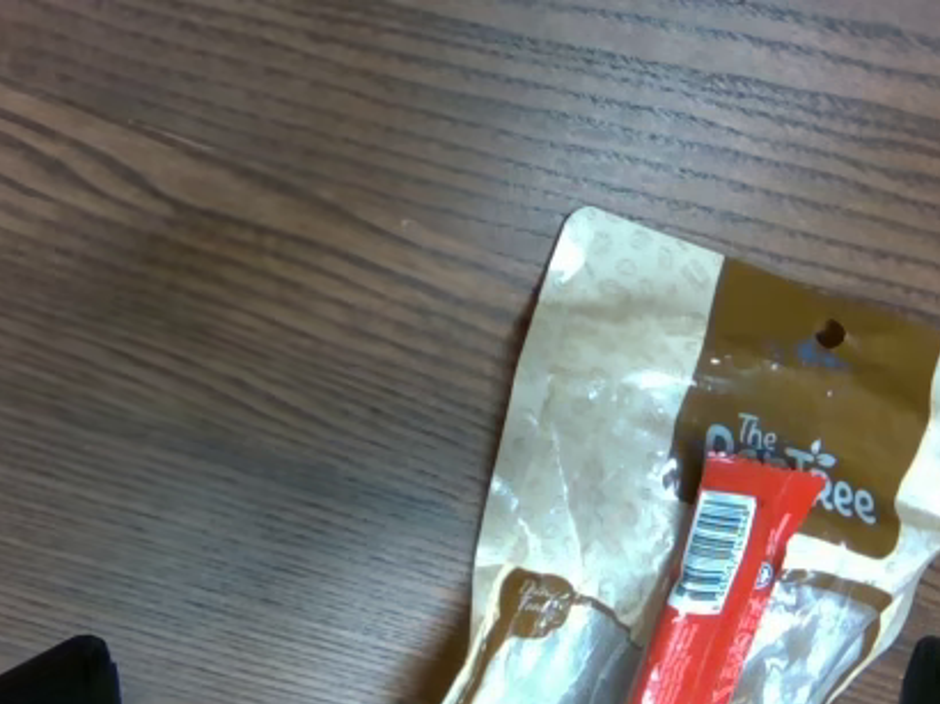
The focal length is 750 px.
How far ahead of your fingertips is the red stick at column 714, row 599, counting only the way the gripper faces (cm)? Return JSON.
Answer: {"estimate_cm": 8.3}
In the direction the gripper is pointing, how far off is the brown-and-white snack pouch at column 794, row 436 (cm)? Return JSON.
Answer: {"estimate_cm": 10.5}
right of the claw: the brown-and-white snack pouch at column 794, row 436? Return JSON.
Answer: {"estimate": true}
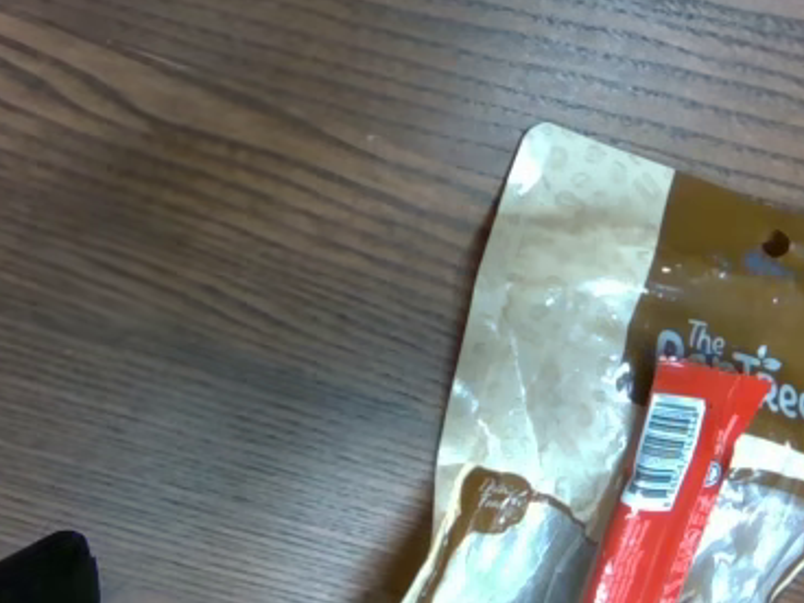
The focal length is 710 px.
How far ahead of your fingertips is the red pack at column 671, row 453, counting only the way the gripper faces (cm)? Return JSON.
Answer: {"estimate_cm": 8.3}
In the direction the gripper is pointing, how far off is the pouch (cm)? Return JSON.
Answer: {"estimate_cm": 10.6}
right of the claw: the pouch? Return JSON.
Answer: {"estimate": true}
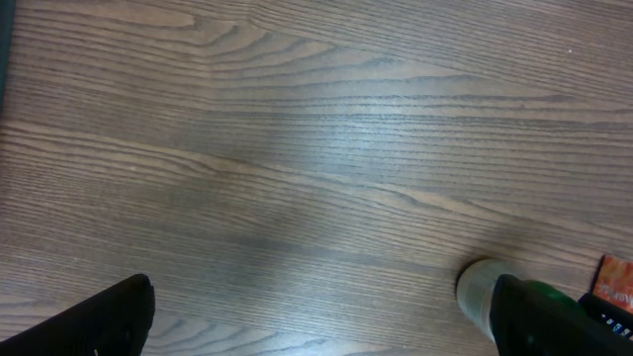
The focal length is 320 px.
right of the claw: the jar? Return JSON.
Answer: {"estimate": true}
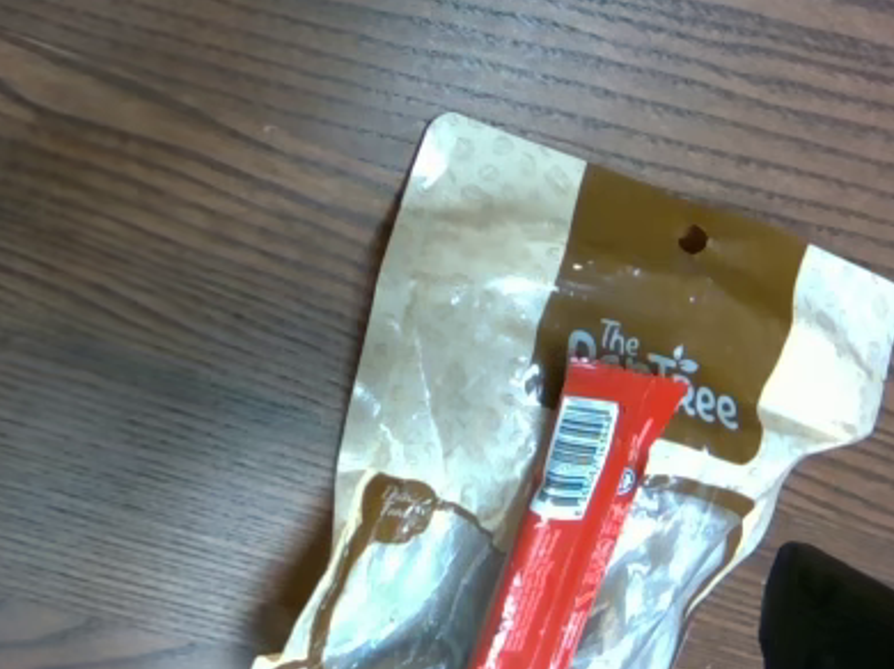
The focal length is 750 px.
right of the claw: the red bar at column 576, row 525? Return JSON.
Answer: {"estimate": true}
